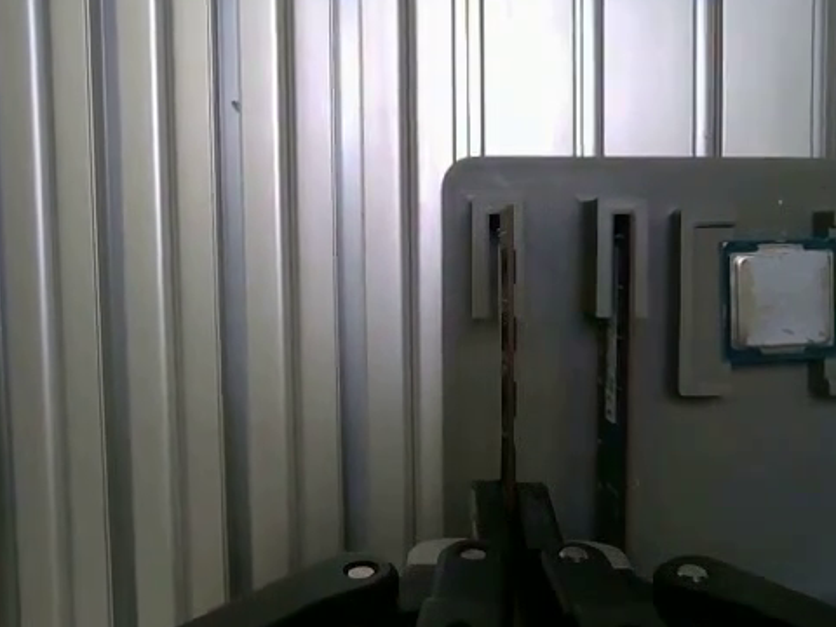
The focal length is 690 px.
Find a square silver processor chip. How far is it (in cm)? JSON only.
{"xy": [781, 283], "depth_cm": 20.8}
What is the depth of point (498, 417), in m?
0.22
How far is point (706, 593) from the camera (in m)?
0.10
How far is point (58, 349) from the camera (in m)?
0.23
